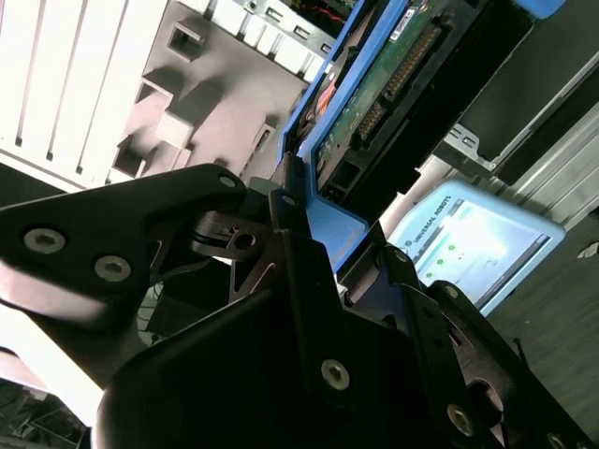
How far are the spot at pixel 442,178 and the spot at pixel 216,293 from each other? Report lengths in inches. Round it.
Measured point to point, the spot at pixel 442,178 and the spot at pixel 216,293 are 41 in apart.
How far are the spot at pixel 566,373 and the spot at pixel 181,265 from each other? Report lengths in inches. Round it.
Measured point to point, the spot at pixel 566,373 and the spot at pixel 181,265 are 102 in apart.
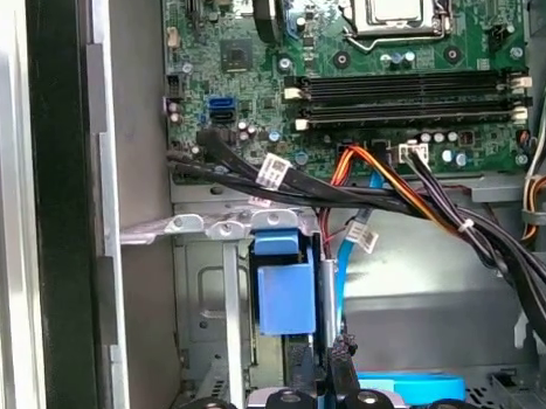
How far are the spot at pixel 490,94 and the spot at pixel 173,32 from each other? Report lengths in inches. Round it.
Measured point to point, the spot at pixel 490,94 and the spot at pixel 173,32 are 9 in apart.
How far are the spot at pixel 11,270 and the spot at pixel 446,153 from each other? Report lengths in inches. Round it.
Measured point to point, the spot at pixel 11,270 and the spot at pixel 446,153 are 13 in apart.
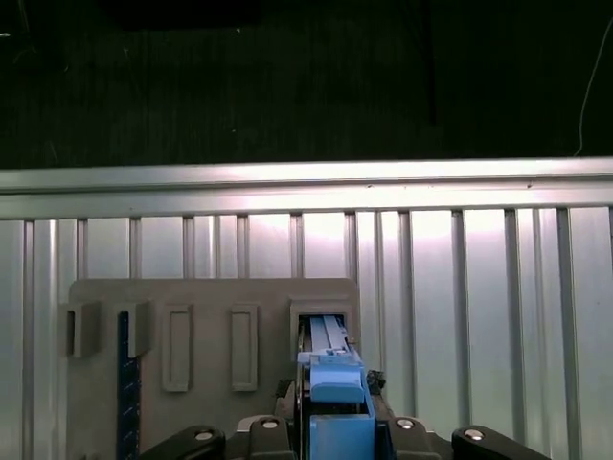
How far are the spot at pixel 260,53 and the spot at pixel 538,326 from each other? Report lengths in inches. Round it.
Measured point to point, the spot at pixel 260,53 and the spot at pixel 538,326 are 42 in apart.
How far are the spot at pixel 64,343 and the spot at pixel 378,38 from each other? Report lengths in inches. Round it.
Measured point to point, the spot at pixel 64,343 and the spot at pixel 378,38 are 45 in apart.
